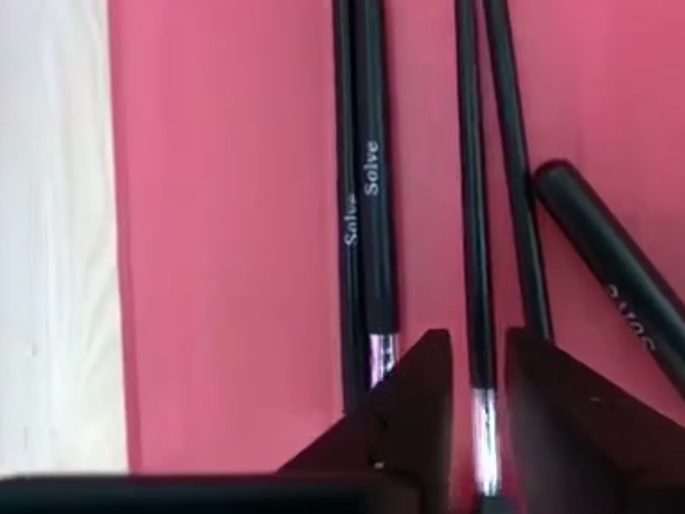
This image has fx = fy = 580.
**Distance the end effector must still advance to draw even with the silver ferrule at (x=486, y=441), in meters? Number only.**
0.008

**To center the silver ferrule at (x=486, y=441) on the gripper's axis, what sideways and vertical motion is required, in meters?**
right 0.002, then down 0.027

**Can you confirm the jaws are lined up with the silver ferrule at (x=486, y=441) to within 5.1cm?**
Yes.

